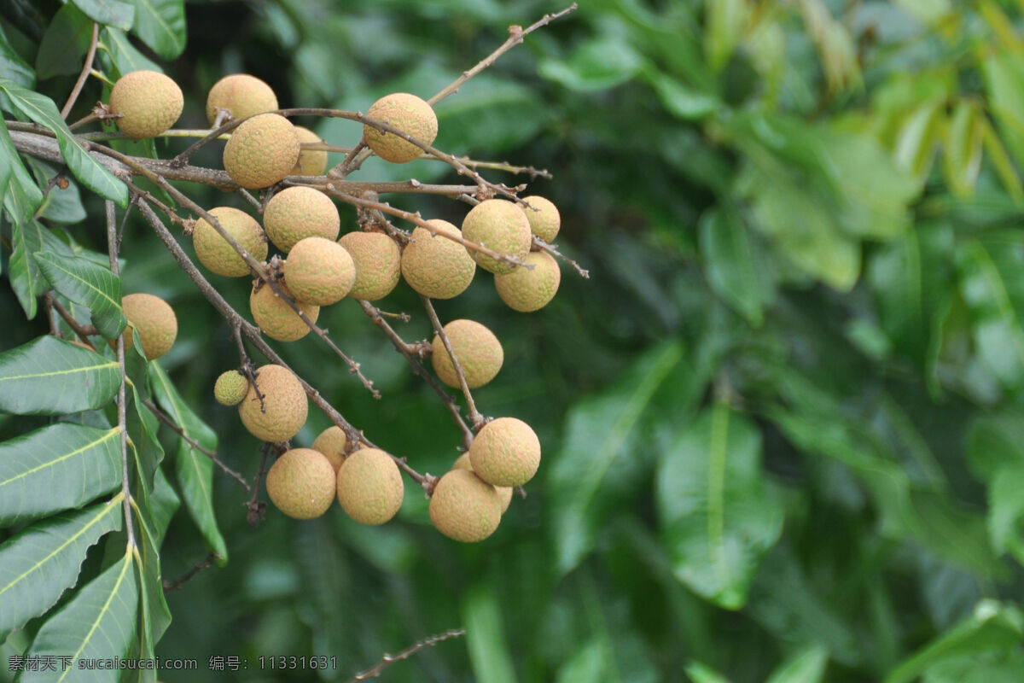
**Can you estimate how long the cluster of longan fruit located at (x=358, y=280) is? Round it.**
The length of the cluster of longan fruit located at (x=358, y=280) is about 0.17 m.

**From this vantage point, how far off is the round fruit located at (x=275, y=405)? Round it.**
The z-distance from the camera to the round fruit located at (x=275, y=405) is 0.36 m.

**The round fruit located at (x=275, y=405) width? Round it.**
Side to side, the width of the round fruit located at (x=275, y=405) is about 0.02 m.

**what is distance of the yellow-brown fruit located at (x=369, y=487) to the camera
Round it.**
The range from the camera to the yellow-brown fruit located at (x=369, y=487) is 0.38 m.

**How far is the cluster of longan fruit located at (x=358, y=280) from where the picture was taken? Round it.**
The z-distance from the camera to the cluster of longan fruit located at (x=358, y=280) is 0.36 m.

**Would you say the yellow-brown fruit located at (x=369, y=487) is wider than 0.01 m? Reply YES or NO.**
YES

